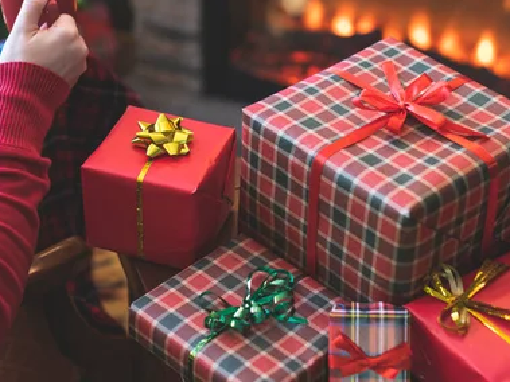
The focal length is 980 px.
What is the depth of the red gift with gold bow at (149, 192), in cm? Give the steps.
Endpoints: (154, 111), (154, 262)
Actual size ≈ 20.1 cm
Apparent size = 262 - 111 = 151 px
Depth = focal length × actual size / apparent size = 980 × 20.1 / 151 = 130.5 cm
